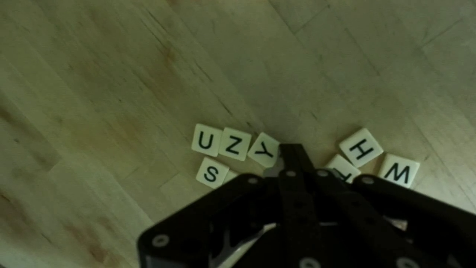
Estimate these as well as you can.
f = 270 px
Let me know the depth of the tile at (361, 148).
A) 9.5 inches
B) 6.5 inches
C) 13.8 inches
D) 20.2 inches

B

Edge to edge, how wide is the tile at (361, 148) (inches)?

0.7 inches.

